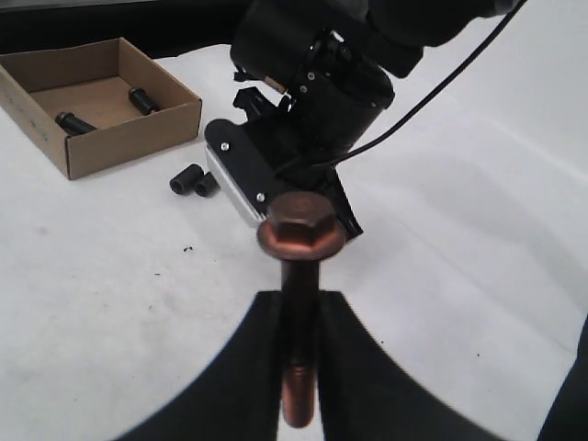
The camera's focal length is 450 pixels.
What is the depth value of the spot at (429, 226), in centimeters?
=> 50 centimeters
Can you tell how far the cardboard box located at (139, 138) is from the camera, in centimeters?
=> 45 centimeters
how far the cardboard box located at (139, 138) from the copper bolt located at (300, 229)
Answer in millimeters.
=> 390 millimeters
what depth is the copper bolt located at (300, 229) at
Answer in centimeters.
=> 10 centimeters
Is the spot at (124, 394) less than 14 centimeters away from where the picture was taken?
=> No
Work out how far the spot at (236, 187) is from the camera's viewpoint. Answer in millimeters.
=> 291 millimeters
